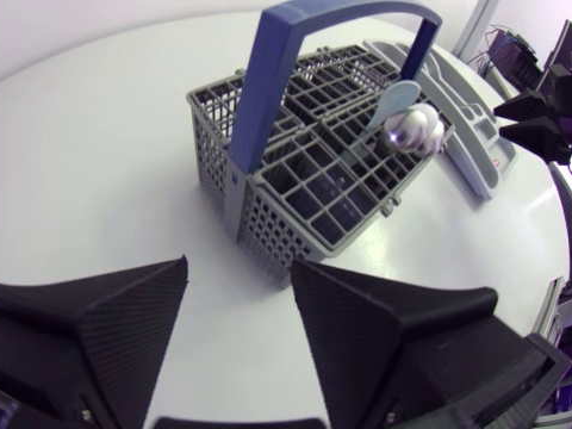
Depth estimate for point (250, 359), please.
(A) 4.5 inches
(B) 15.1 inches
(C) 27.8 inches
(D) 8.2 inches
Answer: (D)
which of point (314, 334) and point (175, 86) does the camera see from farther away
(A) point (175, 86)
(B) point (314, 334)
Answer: (A)
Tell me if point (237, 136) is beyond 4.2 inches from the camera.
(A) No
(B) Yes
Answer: (B)
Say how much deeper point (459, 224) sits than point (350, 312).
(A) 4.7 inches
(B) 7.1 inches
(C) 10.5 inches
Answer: (C)
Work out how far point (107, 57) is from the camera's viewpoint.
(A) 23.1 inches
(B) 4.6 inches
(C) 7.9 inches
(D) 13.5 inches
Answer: (D)
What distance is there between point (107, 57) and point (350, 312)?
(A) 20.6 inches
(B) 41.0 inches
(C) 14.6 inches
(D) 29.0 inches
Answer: (A)
